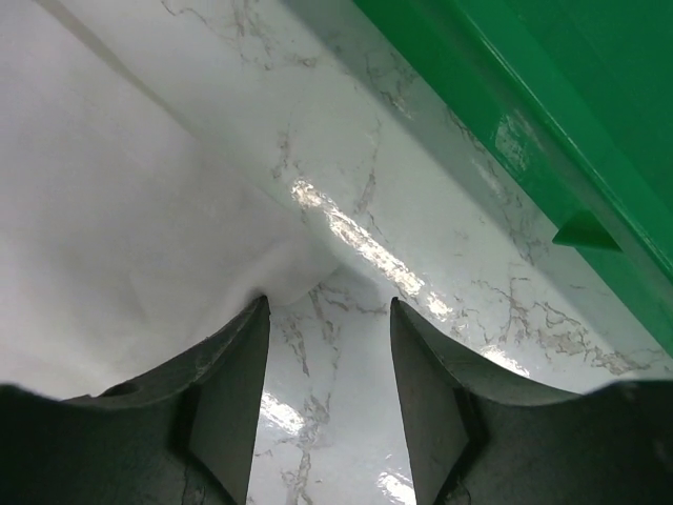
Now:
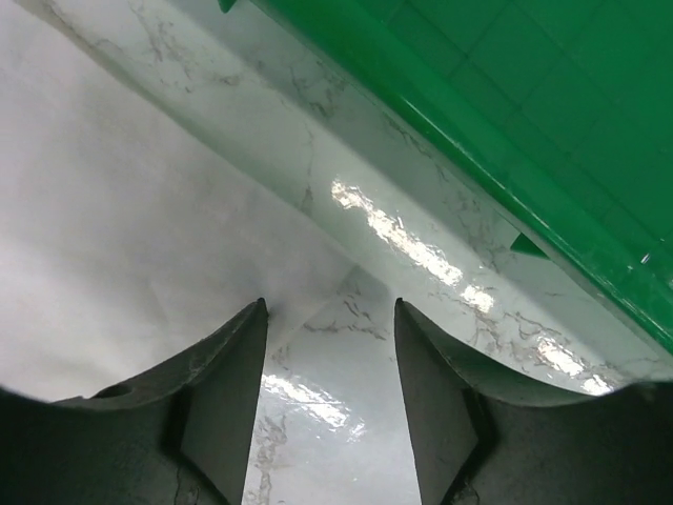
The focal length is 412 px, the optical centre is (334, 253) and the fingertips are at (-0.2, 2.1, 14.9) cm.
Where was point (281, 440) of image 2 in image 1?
[324, 420]
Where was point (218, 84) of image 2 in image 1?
[296, 65]
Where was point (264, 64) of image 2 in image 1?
[341, 50]
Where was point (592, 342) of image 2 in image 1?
[605, 333]
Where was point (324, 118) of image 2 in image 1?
[392, 107]
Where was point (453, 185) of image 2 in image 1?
[501, 180]
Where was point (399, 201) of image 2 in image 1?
[452, 192]
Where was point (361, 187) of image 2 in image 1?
[419, 176]
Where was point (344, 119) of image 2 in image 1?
[410, 109]
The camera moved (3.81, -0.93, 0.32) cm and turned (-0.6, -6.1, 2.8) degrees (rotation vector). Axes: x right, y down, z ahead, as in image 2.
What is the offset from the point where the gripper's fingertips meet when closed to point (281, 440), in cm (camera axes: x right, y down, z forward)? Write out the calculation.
Same point in image 1: (324, 420)
Lens distortion: small
With the camera's turn undone = (324, 420) rotated by (0.6, 6.1, -2.8) degrees = (376, 415)
Shift in x = 376 - 281 = 95 px
Pixels from centre = 376 - 334 = 42 px
Depth = (focal length × move right - pixels from centre × move ahead) / shift = (412 × 3.81 - 42 × 0.32) / 95 = (1569.72 - 13.44) / 95 = 1556.28 / 95 = 16.4 cm
Right of the camera = (x - centre x) × depth / focal length = (281 - 334) × 16.4 / 412 = -2.1 cm
Down from the camera = (y - centre y) × depth / focal length = (440 - 253) × 16.4 / 412 = 7.4 cm
Offset = (right, down, depth) - fingertips = (-2.1, 7.4, 16.4) - (-0.2, 2.1, 14.9) = (-1.9, 5.3, 1.5) cm
Would the fingertips close on that exact spot? no
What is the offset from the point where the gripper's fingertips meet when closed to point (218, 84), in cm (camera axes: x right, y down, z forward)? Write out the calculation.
Same point in image 1: (296, 65)
Lens distortion: small
With the camera's turn undone = (296, 65) rotated by (0.6, 6.1, -2.8) degrees = (331, 62)
Shift in x = 331 - 218 = 113 px
Pixels from centre = 331 - 334 = -3 px
Depth = (focal length × move right - pixels from centre × move ahead) / shift = (412 × 3.81 - (-3) × 0.32) / 113 = (1569.72 - (-0.96)) / 113 = 1570.68 / 113 = 13.9 cm
Right of the camera = (x - centre x) × depth / focal length = (218 - 334) × 13.9 / 412 = -3.9 cm
Down from the camera = (y - centre y) × depth / focal length = (84 - 253) × 13.9 / 412 = -5.7 cm
Offset = (right, down, depth) - fingertips = (-3.9, -5.7, 13.9) - (-0.2, 2.1, 14.9) = (-3.7, -7.8, -1.0) cm
Would the fingertips close on that exact spot? no
